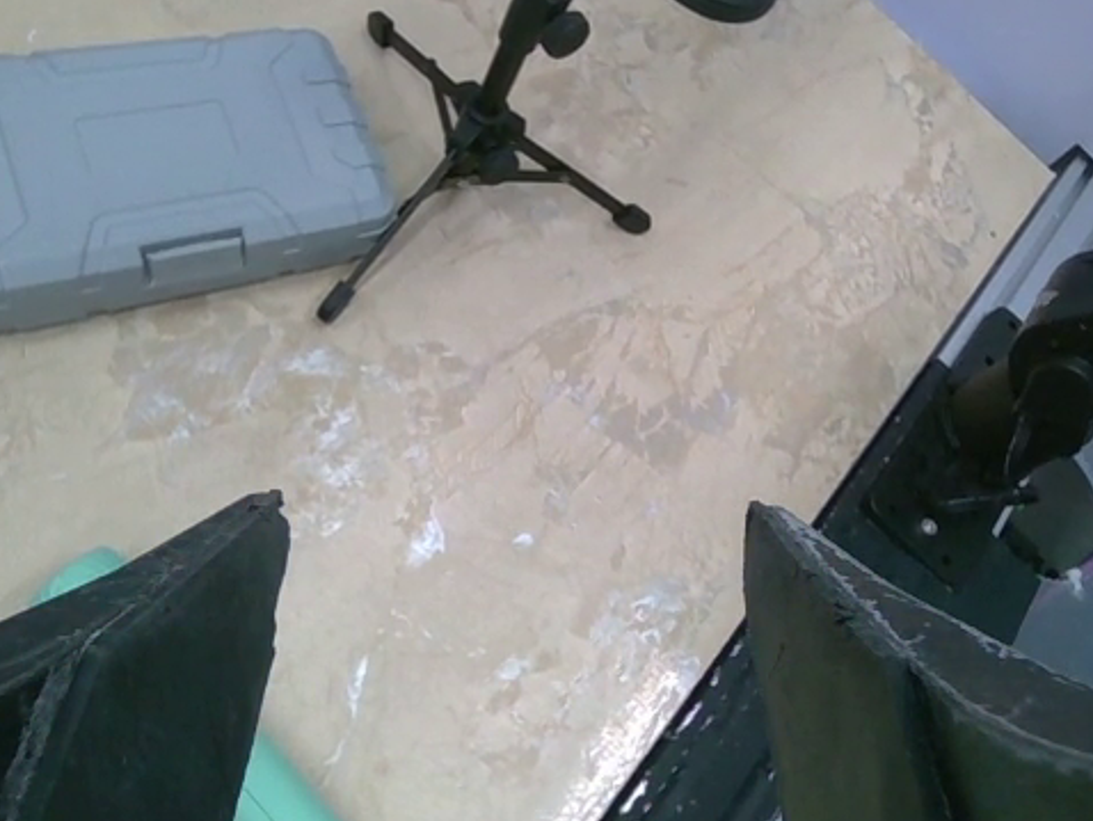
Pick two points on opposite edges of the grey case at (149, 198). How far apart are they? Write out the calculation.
Actual size ≈ 11.9 cm
Edge pixels: (122, 47), (168, 299)
Apparent size = √((168 - 122)² + (299 - 47)²) = 256 px
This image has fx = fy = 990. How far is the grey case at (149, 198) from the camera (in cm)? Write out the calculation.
Distance = focal length · actual size / apparent size = 990 · 11.9 / 256 = 46.0 cm
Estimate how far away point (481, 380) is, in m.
0.500
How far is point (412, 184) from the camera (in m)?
0.535
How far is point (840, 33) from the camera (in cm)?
72.6
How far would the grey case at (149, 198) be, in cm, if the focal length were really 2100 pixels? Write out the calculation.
Distance = focal length · actual size / apparent size = 2100 · 11.9 / 256 = 97.6 cm
